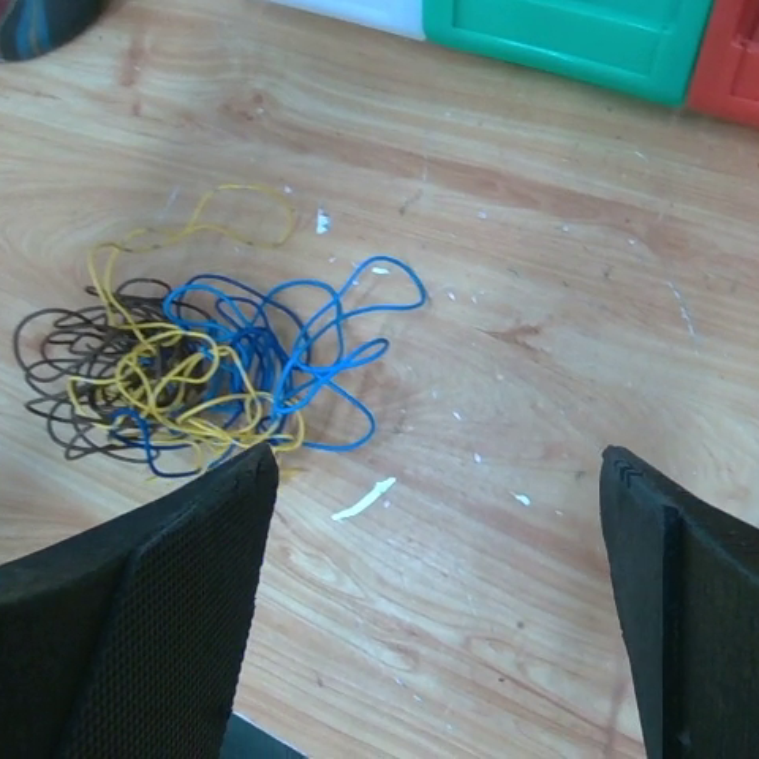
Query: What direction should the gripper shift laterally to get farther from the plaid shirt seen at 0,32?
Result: right
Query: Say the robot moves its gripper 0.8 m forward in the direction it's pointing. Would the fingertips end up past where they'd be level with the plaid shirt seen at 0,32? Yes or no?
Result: yes
